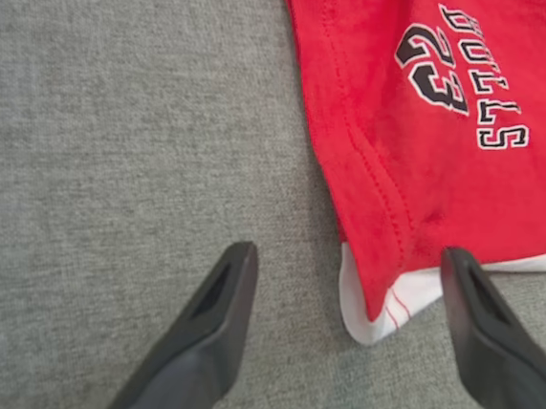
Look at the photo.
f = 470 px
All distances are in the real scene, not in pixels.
Distance, the point at [163, 380] to the point at [72, 333]?

3.6 centimetres

From the camera, how far is the point at [440, 211]?

13.4 centimetres

Tell me the distance from the camera to the point at [295, 33].

14.7 centimetres

The point at [378, 313] from the point at [206, 343], distance?

5.1 centimetres

